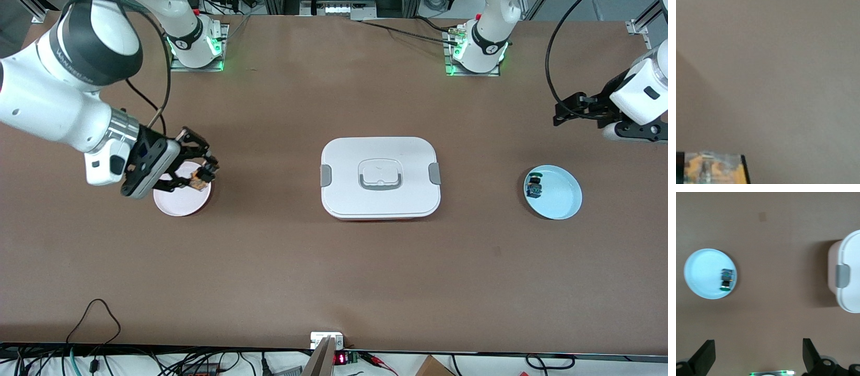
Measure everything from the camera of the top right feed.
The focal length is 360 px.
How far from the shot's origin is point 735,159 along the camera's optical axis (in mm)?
146

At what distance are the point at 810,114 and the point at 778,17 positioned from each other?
14.7 cm

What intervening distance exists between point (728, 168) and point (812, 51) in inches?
15.45

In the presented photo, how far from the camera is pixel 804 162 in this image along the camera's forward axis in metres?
0.489

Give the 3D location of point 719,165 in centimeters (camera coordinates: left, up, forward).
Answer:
(1.9, -2.8, 14.0)

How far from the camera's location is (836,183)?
480 millimetres

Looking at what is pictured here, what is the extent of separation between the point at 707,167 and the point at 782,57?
0.391 metres

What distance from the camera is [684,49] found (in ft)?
1.775

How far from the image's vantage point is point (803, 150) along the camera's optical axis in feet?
1.612

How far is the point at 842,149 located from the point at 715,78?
0.196 m

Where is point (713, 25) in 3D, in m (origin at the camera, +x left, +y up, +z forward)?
(0.083, 0.101, 0.542)

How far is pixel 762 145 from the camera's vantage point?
19.65 inches

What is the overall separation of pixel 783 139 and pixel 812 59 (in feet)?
0.380

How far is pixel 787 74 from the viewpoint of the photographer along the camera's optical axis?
51.3 centimetres

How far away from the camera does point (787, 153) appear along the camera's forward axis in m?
0.494

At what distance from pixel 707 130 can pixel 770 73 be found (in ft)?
0.391

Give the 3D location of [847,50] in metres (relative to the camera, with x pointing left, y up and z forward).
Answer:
(-0.102, 0.056, 0.510)

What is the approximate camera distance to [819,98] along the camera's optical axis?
50.2 centimetres
